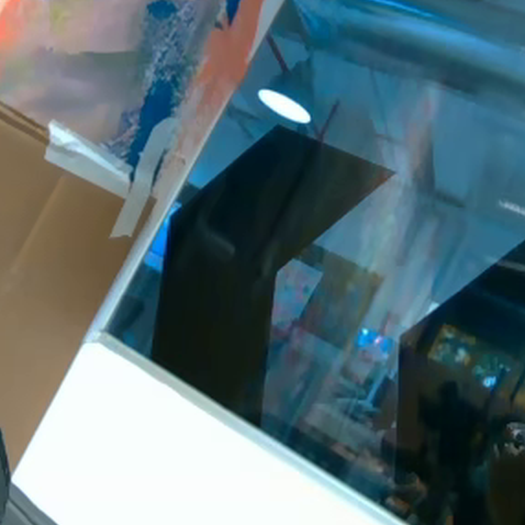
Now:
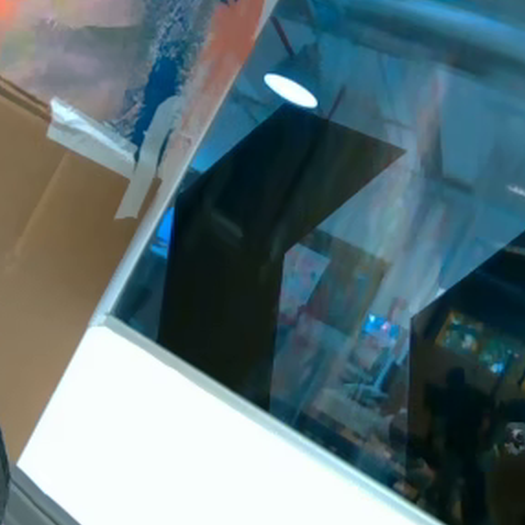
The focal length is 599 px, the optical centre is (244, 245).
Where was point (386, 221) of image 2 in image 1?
[378, 236]
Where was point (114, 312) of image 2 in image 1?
[108, 329]
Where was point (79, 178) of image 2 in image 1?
[78, 197]
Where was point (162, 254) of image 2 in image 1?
[157, 268]
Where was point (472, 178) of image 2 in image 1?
[464, 193]
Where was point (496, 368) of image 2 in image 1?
[489, 382]
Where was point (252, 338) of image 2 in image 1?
[248, 354]
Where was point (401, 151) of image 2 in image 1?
[391, 172]
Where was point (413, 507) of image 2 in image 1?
[403, 523]
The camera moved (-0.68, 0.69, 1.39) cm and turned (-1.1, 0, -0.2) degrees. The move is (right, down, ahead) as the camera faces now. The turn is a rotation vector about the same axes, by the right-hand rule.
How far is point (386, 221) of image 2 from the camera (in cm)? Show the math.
Match in image 1: (378, 236)
Lens distortion: small
Corrected for the turn = (378, 236) rotated by (1.1, 0, 0.2) degrees = (378, 225)
Parallax in x = 378 − 386 = -8 px, too small to triangulate
Estimated depth ≈ 84.0 cm
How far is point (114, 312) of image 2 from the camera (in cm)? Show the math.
Match in image 1: (108, 329)
Lens distortion: small
Corrected for the turn = (108, 329) rotated by (1.1, 0, 0.2) degrees = (108, 317)
Parallax in x = 108 − 114 = -6 px, too small to triangulate
Estimated depth ≈ 94.7 cm
